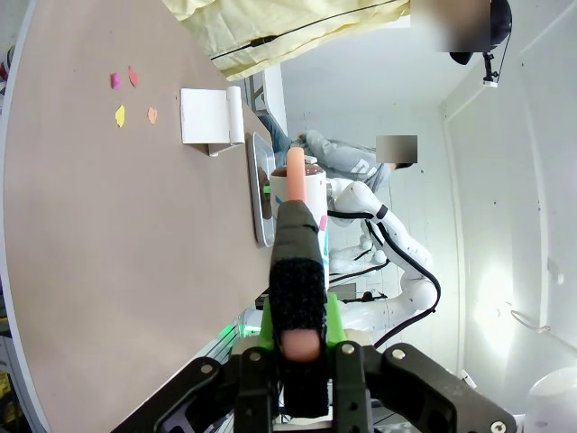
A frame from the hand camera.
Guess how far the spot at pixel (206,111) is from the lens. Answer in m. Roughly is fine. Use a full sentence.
In camera coordinates, the spot at pixel (206,111) has a depth of 0.53 metres.

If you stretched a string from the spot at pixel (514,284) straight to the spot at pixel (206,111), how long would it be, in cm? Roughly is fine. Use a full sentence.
The spot at pixel (206,111) lies at a distance from the spot at pixel (514,284) of about 285 centimetres.

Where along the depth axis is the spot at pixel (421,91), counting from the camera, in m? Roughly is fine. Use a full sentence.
In camera coordinates, the spot at pixel (421,91) has a depth of 3.30 metres.

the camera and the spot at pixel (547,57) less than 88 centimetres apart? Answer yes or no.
no

